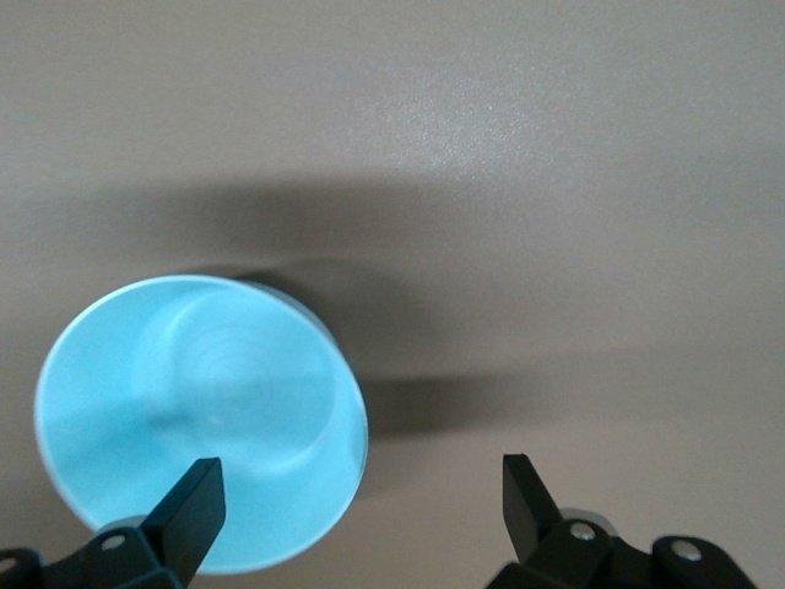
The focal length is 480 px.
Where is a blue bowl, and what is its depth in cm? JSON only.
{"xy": [178, 371], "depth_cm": 20.8}
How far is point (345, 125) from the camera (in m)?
0.188
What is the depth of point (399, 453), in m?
0.221
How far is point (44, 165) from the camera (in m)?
0.189
